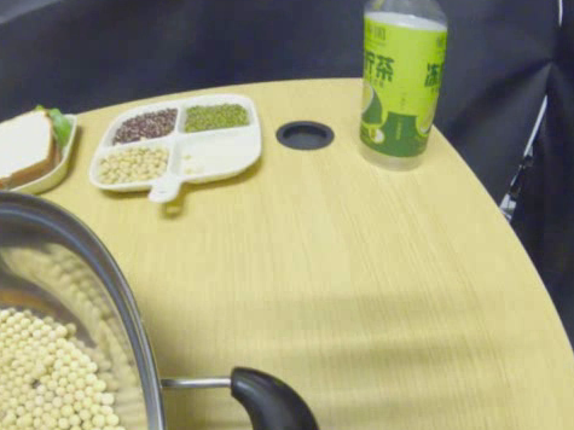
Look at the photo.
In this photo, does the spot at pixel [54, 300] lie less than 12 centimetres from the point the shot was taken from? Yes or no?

no

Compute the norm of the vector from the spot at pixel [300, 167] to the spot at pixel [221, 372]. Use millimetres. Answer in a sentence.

In the real scene, the spot at pixel [300, 167] and the spot at pixel [221, 372] are separated by 218 millimetres, point to point.

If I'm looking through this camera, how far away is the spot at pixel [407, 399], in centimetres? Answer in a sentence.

From the lens, the spot at pixel [407, 399] is about 18.8 centimetres away.

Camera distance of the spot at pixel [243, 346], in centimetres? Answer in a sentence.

Looking through the camera, the spot at pixel [243, 346] is about 21.7 centimetres away.

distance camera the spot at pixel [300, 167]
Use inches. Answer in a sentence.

In camera coordinates, the spot at pixel [300, 167] has a depth of 13.9 inches.

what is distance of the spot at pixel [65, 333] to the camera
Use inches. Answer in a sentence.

The distance from the camera to the spot at pixel [65, 333] is 6.8 inches.

